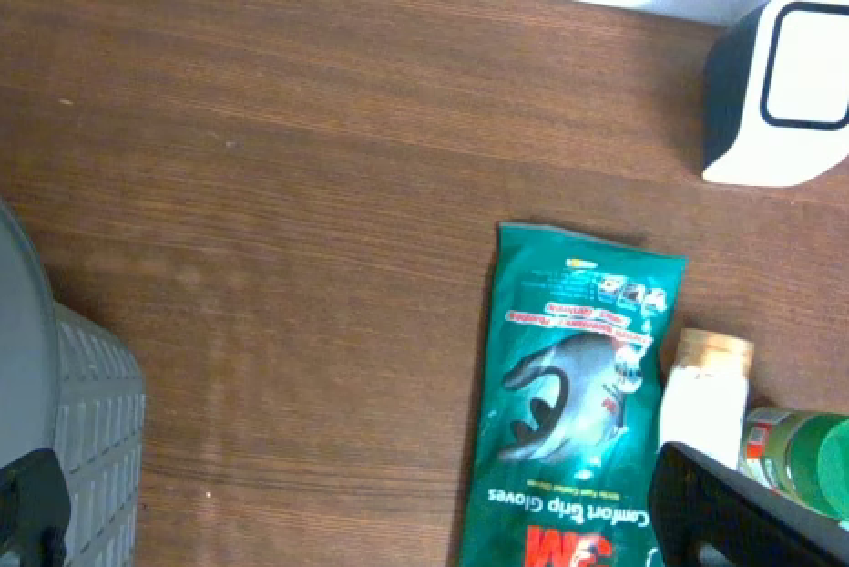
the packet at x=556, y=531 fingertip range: 37 cm
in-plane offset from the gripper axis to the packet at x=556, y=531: Right 13 cm, down 27 cm
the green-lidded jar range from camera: 37 cm
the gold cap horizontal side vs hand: Right
